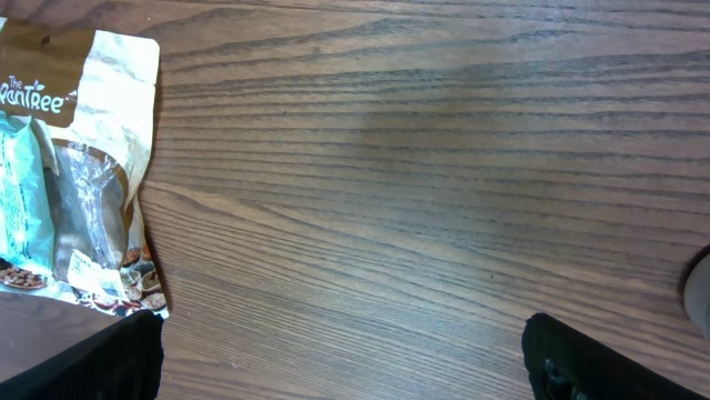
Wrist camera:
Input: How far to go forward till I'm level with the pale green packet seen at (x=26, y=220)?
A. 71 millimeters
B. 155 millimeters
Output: B
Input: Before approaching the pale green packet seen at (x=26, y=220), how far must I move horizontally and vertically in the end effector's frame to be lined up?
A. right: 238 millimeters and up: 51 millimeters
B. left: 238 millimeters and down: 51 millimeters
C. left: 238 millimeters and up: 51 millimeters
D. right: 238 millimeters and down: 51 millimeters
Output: B
